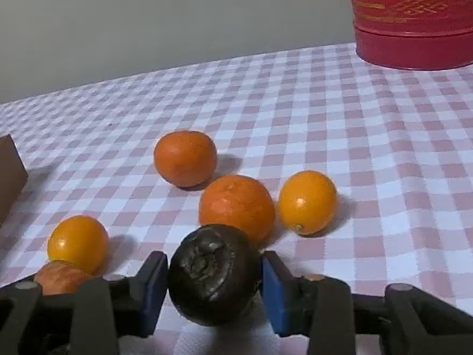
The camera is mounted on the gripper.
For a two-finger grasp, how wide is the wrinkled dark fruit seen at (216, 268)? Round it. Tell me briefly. Somewhere near 3 cm.
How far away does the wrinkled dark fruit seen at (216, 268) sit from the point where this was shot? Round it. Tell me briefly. 13 cm or so.
